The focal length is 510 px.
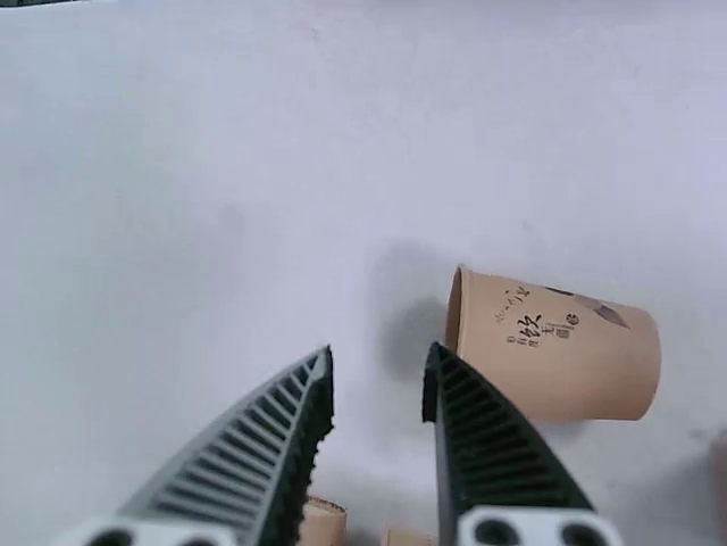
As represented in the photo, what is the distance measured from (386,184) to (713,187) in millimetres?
172

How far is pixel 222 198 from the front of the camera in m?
0.321

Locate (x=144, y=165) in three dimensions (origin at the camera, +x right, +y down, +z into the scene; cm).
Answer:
(-14.2, -7.1, 33.5)

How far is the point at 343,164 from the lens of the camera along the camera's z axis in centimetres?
30.9

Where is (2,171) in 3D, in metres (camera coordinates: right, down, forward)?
(-0.250, -0.071, 0.356)

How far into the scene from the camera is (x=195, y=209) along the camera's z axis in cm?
32.3

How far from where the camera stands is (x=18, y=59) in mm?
369

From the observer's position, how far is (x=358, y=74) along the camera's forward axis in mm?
316

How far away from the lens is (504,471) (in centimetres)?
8.9

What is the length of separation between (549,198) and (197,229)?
0.689 feet

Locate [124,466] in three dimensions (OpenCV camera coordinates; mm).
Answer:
(-141, 114, 305)

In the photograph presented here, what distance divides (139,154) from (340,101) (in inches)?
5.40

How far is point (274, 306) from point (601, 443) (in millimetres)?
190

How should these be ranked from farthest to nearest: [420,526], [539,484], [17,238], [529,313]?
[17,238], [420,526], [529,313], [539,484]

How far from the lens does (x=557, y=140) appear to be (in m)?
0.287

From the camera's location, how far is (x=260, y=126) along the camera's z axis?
0.324 meters

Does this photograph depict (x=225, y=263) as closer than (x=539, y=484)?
No

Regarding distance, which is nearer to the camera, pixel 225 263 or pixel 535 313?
pixel 535 313

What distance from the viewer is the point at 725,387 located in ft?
0.826

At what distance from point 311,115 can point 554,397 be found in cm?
21.3

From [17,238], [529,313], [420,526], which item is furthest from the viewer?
[17,238]

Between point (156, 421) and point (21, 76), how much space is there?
0.871ft

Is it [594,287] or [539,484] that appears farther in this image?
[594,287]
